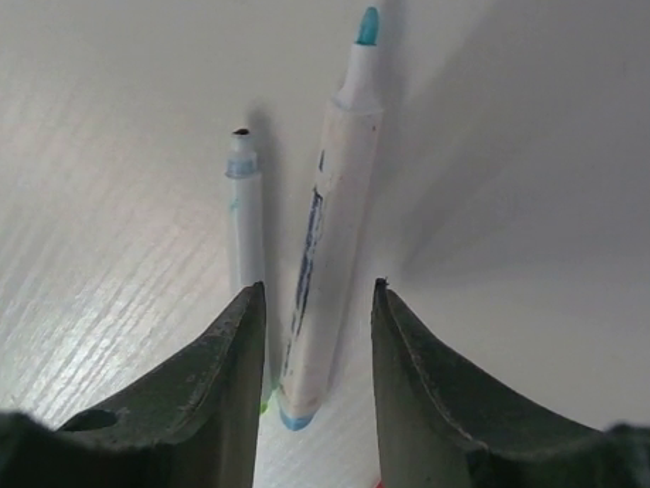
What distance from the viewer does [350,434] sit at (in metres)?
0.181

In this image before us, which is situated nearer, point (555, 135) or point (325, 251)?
point (555, 135)

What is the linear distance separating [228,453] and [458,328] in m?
0.093

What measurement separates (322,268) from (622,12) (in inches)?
3.43

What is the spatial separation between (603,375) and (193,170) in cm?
11.5

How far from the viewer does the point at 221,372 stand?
91mm

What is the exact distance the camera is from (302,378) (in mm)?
170

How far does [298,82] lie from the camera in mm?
138

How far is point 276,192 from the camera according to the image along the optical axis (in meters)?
0.151

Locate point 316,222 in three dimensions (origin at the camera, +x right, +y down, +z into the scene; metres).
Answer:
(-0.002, -0.005, 0.149)

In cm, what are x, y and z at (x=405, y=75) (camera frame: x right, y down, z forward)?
(1.8, -3.6, 13.2)

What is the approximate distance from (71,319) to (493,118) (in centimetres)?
13.6

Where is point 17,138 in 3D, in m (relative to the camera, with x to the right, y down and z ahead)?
(-0.082, -0.028, 0.162)

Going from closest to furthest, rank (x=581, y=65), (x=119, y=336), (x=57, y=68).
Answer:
(x=581, y=65)
(x=57, y=68)
(x=119, y=336)

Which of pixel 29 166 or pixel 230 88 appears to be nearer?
pixel 230 88

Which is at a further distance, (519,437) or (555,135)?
(555,135)

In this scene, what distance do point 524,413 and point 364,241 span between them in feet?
0.265

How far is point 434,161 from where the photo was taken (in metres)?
0.139

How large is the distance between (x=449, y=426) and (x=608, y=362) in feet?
0.327

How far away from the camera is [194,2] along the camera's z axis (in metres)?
0.135

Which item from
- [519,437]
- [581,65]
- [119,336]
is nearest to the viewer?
[519,437]

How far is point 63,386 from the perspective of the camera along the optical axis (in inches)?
7.91

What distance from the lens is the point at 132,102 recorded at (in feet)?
0.490
